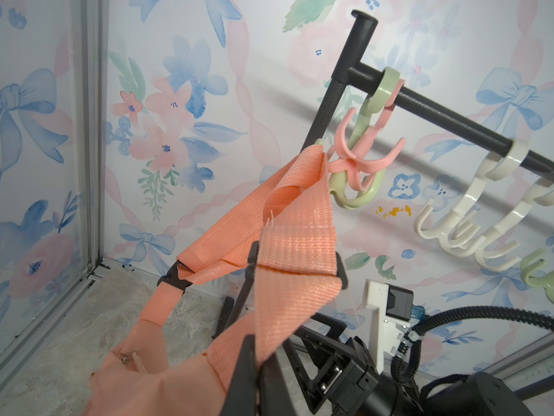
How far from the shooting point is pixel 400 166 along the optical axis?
18.60 inches

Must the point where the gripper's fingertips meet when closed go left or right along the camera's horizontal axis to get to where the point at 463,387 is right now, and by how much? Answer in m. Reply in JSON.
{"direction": "right", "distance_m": 0.174}

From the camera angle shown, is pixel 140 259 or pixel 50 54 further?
pixel 140 259

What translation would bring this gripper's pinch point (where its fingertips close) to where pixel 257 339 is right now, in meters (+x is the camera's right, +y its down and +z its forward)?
(0.001, -0.010, -0.015)

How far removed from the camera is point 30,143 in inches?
12.58

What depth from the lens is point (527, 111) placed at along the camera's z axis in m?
0.426

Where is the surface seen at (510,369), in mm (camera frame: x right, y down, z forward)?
(668, 433, 718)

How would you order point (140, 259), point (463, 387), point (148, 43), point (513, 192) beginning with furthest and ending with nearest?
point (140, 259), point (513, 192), point (148, 43), point (463, 387)

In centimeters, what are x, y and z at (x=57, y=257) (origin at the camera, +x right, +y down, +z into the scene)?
(-47.5, 10.0, 46.2)

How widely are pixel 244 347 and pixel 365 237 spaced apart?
516 millimetres

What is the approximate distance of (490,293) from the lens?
62.0 cm

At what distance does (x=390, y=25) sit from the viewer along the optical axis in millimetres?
368

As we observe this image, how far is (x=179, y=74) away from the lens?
39.1 cm

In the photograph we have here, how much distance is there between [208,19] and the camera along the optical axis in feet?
1.171

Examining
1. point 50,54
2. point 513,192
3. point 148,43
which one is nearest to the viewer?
point 50,54

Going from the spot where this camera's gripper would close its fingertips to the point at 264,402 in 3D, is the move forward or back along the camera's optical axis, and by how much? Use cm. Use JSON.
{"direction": "back", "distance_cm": 3.3}

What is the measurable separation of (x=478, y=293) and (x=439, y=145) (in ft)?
1.324

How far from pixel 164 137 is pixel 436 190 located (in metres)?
0.552

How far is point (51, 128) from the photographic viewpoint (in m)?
0.347

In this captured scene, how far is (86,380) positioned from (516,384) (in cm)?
108.4

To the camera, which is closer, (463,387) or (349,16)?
(463,387)

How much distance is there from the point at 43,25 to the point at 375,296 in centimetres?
52.7

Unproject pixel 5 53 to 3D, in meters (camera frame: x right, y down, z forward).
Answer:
(-0.325, -0.174, 0.254)

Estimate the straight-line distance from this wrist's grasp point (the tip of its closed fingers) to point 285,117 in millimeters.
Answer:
394

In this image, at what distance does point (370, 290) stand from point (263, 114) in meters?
0.319

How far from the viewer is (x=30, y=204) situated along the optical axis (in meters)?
0.353

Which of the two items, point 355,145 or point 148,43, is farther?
point 148,43
